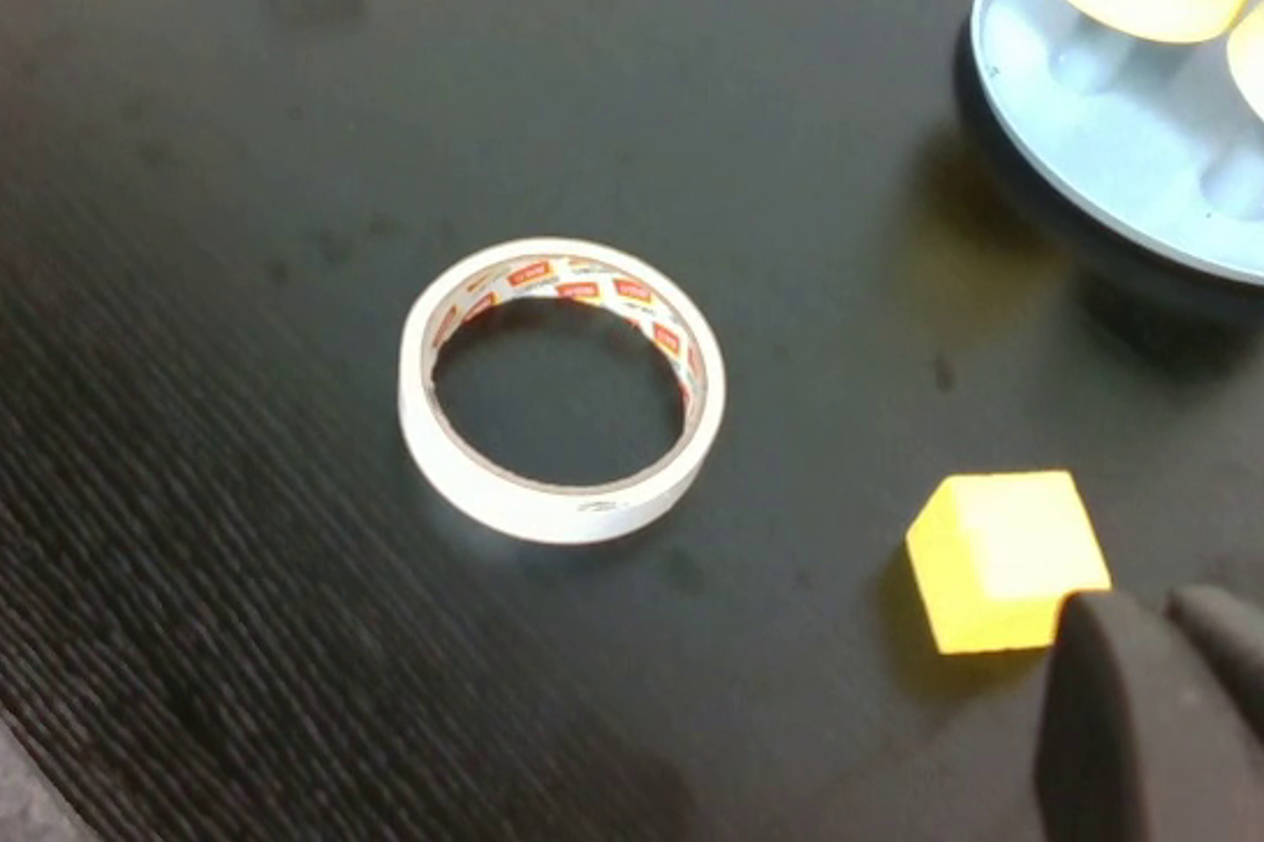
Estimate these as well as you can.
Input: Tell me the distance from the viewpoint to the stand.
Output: 47.6 centimeters.
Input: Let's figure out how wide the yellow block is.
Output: 4.6 centimeters.
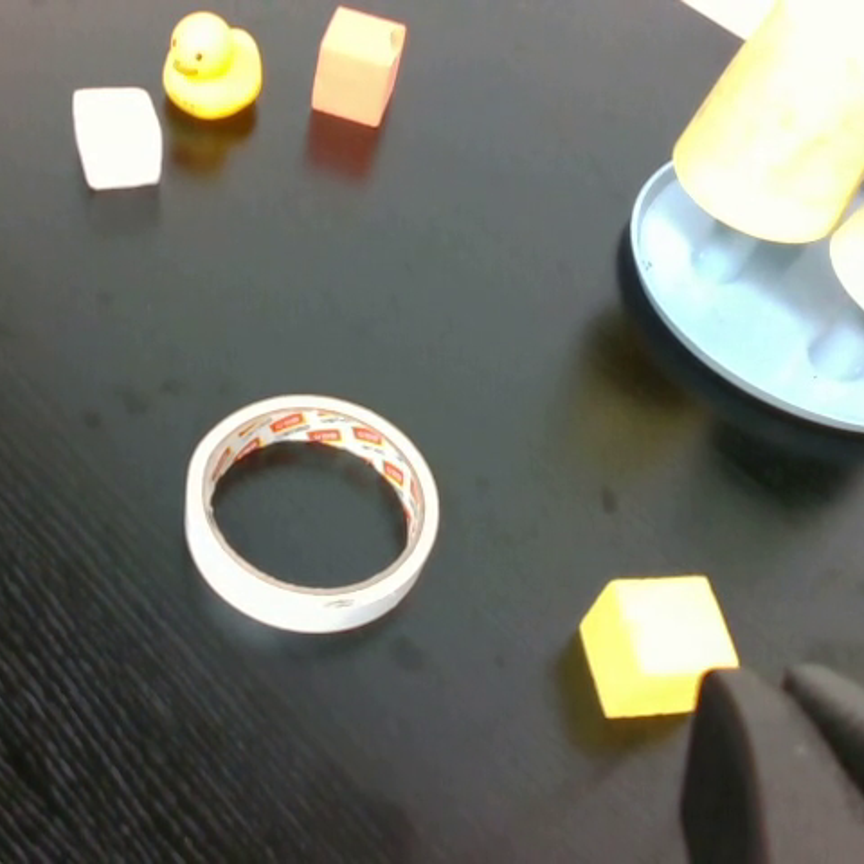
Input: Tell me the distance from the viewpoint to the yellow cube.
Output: 34.3 centimeters.
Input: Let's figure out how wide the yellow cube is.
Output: 4.7 centimeters.
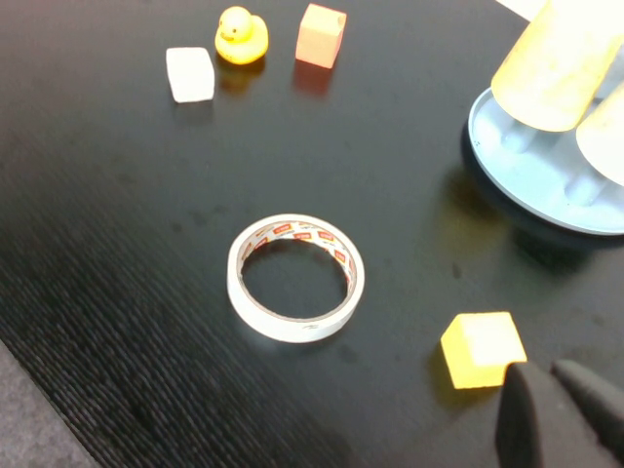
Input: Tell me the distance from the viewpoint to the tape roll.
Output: 38.7 centimeters.
